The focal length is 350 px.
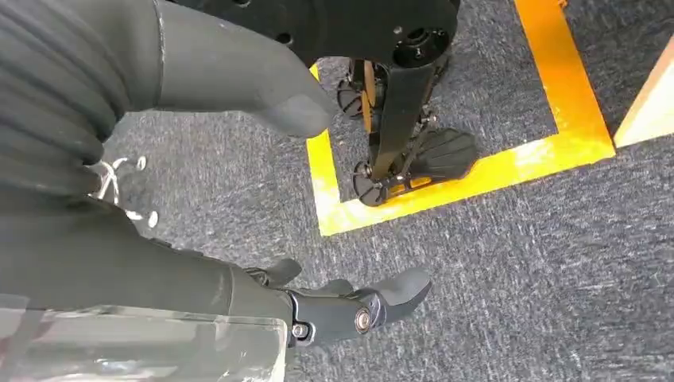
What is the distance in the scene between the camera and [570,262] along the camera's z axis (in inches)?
21.38

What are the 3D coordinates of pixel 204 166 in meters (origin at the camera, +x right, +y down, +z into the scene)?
(-0.390, -0.079, 1.011)

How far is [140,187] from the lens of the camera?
1.154 m

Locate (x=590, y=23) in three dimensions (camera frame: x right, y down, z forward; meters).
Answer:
(0.433, -0.291, 0.582)

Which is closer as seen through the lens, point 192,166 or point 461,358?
point 461,358

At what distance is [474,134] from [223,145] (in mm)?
676

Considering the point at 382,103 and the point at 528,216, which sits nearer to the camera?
the point at 382,103

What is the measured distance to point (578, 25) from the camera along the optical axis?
0.590 meters

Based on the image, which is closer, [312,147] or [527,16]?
[527,16]

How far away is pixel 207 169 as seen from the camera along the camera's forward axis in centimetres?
100.0

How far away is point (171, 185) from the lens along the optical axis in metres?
1.073

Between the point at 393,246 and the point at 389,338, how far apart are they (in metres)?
0.177

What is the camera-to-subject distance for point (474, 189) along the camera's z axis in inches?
24.87

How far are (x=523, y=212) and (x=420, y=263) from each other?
7.99 inches

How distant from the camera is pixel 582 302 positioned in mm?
527

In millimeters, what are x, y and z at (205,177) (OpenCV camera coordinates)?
(-384, -48, 1000)

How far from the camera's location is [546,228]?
0.567 meters

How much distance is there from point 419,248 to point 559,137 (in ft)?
1.013

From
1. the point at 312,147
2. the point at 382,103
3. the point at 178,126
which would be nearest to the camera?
the point at 382,103

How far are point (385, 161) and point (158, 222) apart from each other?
82.7cm

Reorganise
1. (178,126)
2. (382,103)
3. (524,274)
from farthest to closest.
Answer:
(178,126) > (524,274) > (382,103)

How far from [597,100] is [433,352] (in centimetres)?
51.1

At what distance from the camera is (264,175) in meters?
0.890
